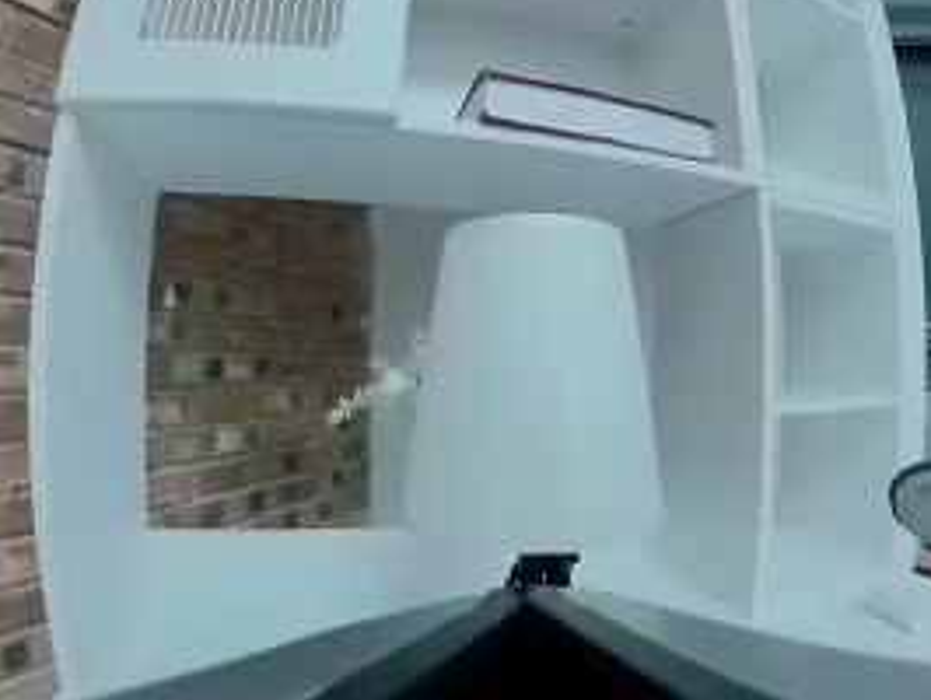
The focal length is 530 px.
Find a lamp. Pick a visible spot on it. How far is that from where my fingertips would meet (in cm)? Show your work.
Where the fingertips would meet: pixel (547, 561), depth ≈ 11.0 cm
Lamp: pixel (523, 383), depth ≈ 25.1 cm
Forward = object depth - fingertip depth = 25.1 - 11.0 = 14.1 cm
Right of the fingertips ≈ -0.2 cm
Down from the fingertips ≈ -2.2 cm
Straight-line distance = sqrt(forward^2 + right^2 + down^2) = sqrt(14.1^2 + (-0.2)^2 + (-2.2)^2) = 14.3 cm
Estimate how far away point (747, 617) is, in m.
0.53
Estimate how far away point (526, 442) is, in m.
0.24
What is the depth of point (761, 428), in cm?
54.3
